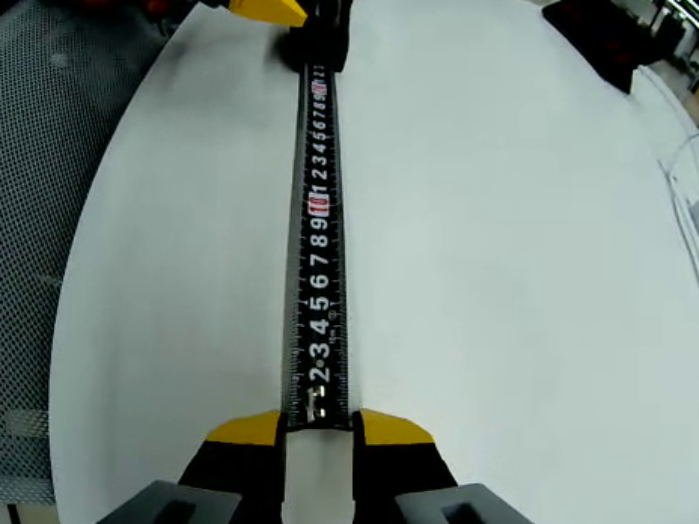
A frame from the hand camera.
[request] Quick sanity check: the surface at (442,103) more than 4.9 in out from the camera? Answer yes or no.
[reply] Yes
[request] please estimate depth for the surface at (109,341)
[reply] 5.0 in
[request] How far is the surface at (154,300) from where the picture was taken?
[reply] 5.4 in
[request] How far back from the lens is the surface at (473,246)?
[reply] 6.3 in
